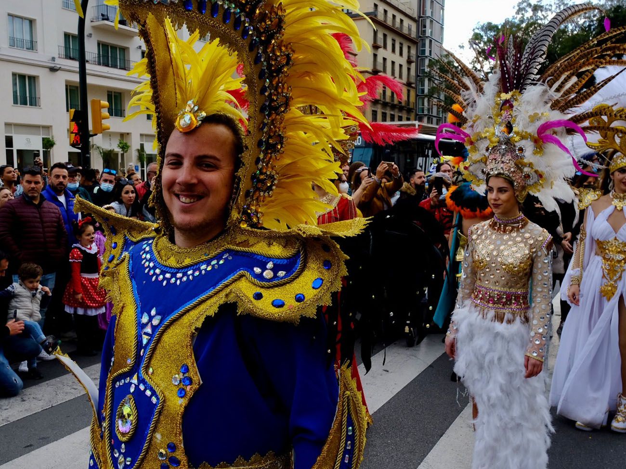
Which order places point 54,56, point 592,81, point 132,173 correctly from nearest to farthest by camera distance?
point 592,81 → point 132,173 → point 54,56

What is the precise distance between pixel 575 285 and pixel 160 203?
434 centimetres

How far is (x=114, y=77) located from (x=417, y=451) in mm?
33491

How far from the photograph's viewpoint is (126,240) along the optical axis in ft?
7.15

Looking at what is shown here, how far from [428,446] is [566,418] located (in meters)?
1.48

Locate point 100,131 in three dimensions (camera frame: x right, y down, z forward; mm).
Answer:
(-5042, -2457, 13886)

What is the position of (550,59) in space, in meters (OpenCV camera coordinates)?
(10.54, -7.78, 26.88)

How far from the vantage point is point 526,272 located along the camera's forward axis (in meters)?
3.88

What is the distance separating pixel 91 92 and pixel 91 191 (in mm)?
25852

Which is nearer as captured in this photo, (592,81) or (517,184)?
(517,184)

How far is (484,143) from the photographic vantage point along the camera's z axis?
425 centimetres

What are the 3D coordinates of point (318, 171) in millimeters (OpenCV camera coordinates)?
(17, -207, 1952)

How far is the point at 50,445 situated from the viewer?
181 inches

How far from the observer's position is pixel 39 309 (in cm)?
661

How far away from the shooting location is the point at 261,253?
1.70 meters

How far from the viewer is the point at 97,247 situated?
7.48 meters

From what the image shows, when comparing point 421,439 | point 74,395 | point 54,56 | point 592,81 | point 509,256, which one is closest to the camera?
point 509,256

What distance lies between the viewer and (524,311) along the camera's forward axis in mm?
3891

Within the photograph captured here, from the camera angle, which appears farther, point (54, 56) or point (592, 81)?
point (54, 56)

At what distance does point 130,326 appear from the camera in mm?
1811

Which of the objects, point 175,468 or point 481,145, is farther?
point 481,145

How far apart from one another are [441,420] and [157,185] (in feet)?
13.2

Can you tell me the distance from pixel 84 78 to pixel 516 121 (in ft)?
35.5
